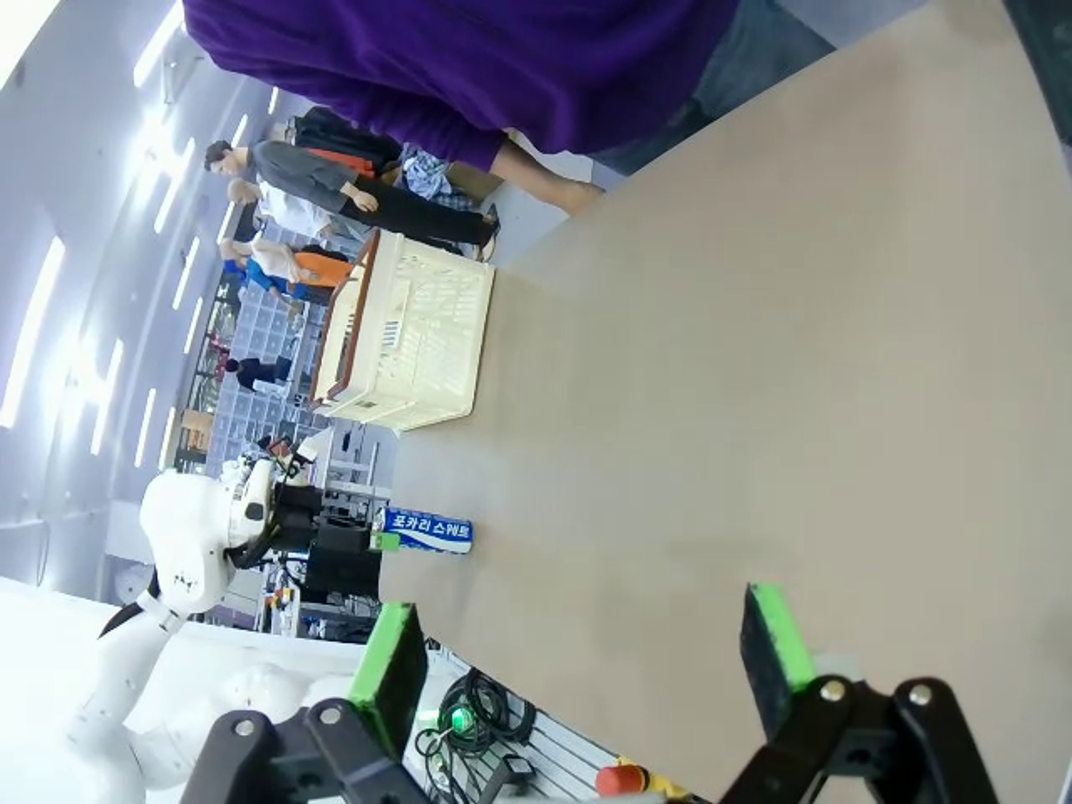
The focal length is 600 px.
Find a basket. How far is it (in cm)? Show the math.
Position in the image: (411, 327)
Edges: (360, 323), (479, 358)
Size in the image = √((479 - 360)² + (358 - 323)²) = 124 px
Actual size ≈ 19.3 cm
Distance = focal length · actual size / size in the image = 600 · 19.3 / 124 = 93.4 cm
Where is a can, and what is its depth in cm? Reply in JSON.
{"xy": [429, 531], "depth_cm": 81.7}
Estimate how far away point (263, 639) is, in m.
1.96
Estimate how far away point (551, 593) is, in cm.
62.7
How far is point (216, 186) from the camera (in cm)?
527.3
